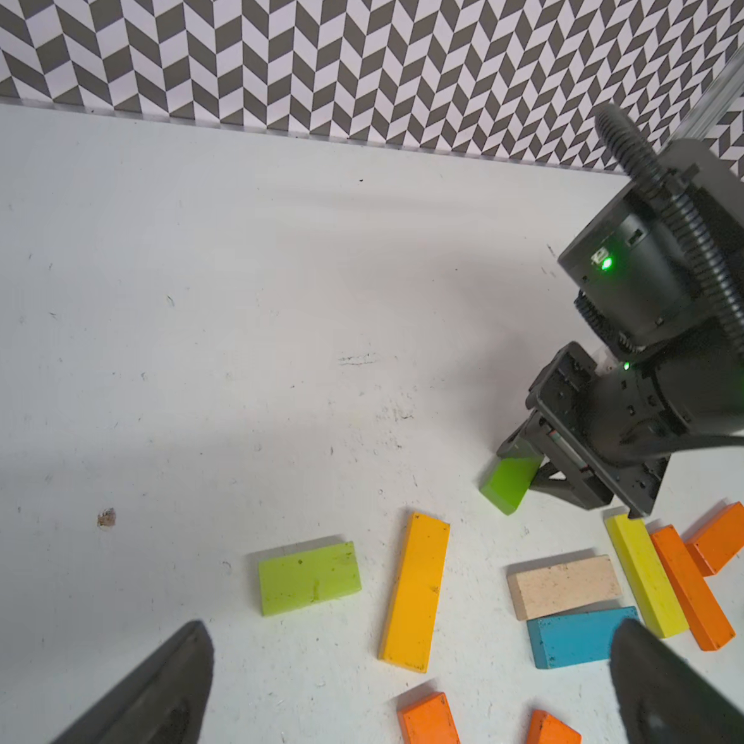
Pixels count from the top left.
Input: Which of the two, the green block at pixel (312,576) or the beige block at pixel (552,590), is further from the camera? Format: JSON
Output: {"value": "beige block"}
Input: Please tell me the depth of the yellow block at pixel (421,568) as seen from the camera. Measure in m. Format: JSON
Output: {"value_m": 0.285}
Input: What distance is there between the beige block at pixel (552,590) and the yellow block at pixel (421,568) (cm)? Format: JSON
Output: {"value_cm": 10.1}
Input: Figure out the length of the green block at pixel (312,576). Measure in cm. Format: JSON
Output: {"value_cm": 5.9}
